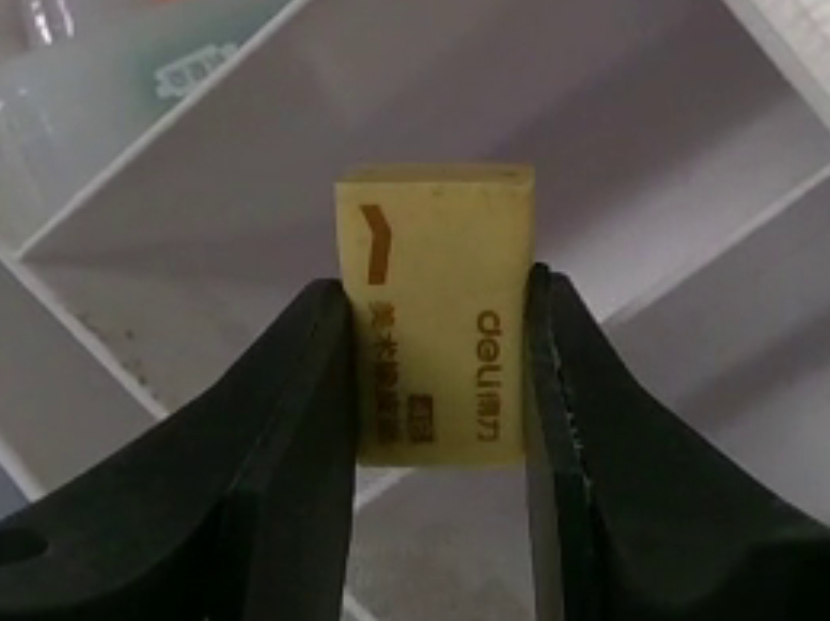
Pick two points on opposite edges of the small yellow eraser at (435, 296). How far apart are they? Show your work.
True size ~ 3.2 cm
Edges: (435, 168), (435, 468)
Size in pixels = 468 - 168 = 300 px
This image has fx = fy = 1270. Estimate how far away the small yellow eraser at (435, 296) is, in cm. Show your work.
Depth = focal length * true size / size in pixels = 1270 * 3.2 / 300 = 13.5 cm
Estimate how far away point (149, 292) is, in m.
0.183
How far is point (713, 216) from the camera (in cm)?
24.2
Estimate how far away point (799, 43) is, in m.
0.227
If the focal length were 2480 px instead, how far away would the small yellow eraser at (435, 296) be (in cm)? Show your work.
Depth = focal length * true size / size in pixels = 2480 * 3.2 / 300 = 26.5 cm
